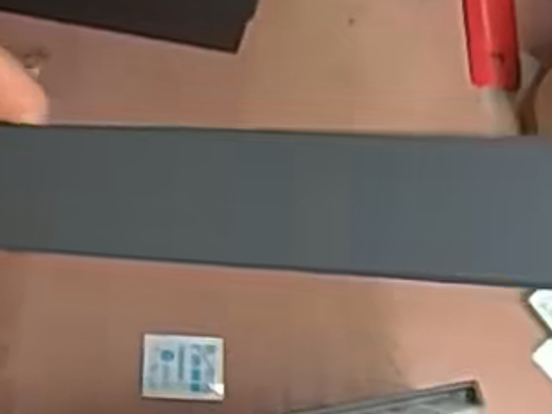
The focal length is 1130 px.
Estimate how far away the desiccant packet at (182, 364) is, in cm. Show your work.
Edge pixels: (141, 367), (224, 367)
Real span ≈ 4.7 cm
Span in the image = 224 − 141 = 83 px
Depth = focal length × real span ÷ span in the image = 1130 × 4.7 ÷ 83 = 64.0 cm
